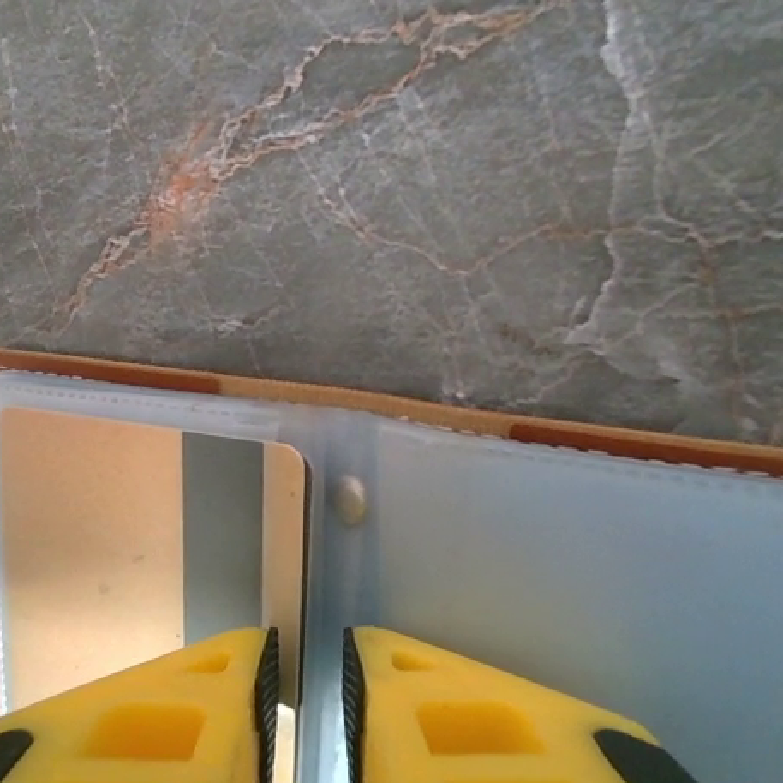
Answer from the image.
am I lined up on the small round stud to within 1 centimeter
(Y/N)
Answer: N
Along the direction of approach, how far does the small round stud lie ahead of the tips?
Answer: Depth-wise, along the approach, the small round stud lies in front of the fingers by 0.6 centimeters.
